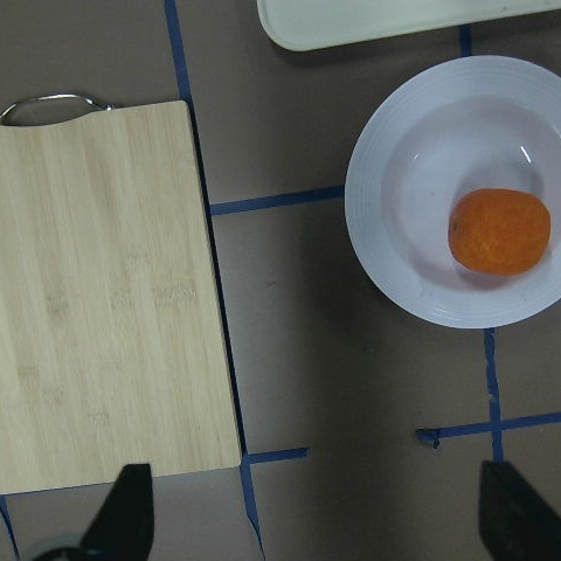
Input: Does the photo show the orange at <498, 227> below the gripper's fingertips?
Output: no
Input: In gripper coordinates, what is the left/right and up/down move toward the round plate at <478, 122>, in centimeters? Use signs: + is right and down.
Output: +16.0, -15.8
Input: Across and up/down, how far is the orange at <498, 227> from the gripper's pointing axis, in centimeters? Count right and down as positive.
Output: +16.0, -7.0
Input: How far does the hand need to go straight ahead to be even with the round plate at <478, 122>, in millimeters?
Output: 315
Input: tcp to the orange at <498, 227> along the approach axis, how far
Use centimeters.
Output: 26.5
